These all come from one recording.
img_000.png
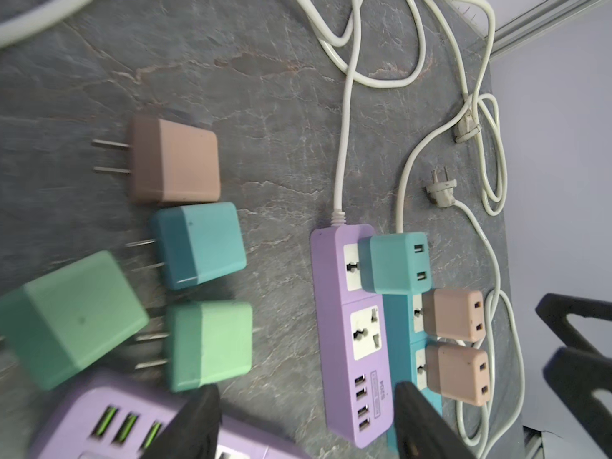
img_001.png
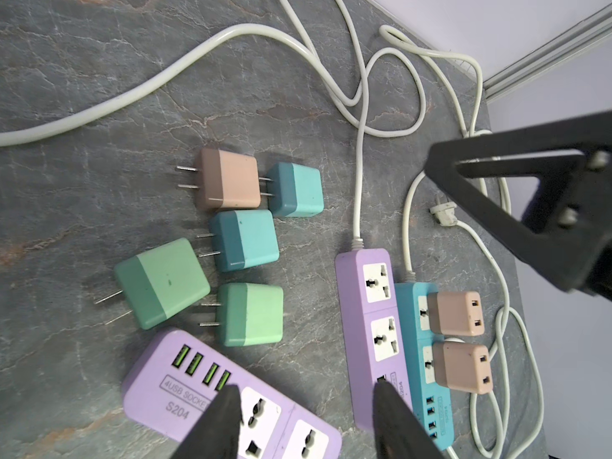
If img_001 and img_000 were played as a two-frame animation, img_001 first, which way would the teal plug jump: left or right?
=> right
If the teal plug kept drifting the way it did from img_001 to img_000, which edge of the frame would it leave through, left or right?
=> right
